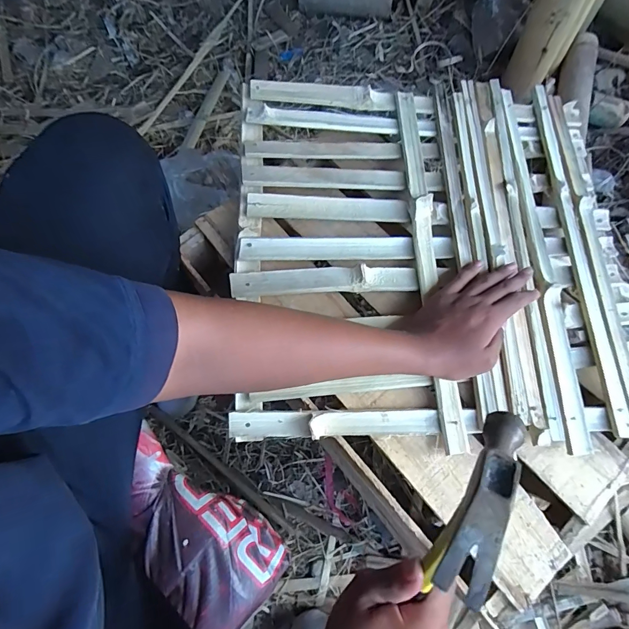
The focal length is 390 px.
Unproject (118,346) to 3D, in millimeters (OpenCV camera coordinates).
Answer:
(-125, 21, 249)

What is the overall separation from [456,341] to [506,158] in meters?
0.304

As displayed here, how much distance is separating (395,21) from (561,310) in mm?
990

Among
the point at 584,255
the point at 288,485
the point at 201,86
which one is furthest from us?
the point at 201,86

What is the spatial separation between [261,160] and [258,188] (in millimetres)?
41

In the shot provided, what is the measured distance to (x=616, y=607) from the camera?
656mm

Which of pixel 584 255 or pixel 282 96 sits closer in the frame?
pixel 584 255

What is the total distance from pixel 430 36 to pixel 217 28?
58.1 cm

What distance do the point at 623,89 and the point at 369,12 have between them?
2.229 ft

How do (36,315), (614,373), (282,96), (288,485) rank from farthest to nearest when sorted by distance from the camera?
(288,485) > (282,96) > (614,373) > (36,315)

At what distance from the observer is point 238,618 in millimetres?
481

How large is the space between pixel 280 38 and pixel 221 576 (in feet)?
4.057

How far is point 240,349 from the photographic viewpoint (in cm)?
31.4

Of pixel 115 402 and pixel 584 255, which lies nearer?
pixel 115 402

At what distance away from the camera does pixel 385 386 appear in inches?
17.94

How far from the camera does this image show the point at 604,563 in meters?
0.681

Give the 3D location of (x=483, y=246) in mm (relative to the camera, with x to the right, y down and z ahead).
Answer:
(215, -86, 491)

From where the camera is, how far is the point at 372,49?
1.052m

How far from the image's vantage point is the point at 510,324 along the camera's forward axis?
1.504 ft

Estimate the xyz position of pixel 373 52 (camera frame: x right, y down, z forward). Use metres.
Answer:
(0.159, -0.699, 1.051)

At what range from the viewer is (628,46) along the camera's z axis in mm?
975

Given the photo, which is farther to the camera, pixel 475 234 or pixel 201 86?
pixel 201 86

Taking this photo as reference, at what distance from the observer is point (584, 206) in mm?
514
